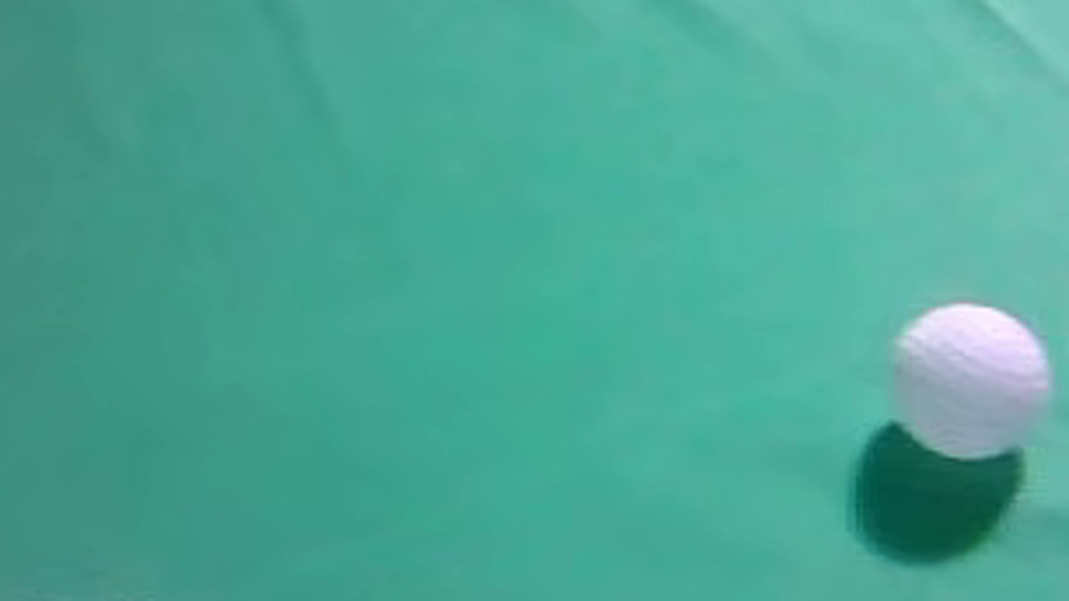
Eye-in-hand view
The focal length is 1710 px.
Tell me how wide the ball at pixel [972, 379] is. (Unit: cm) 3.8 cm
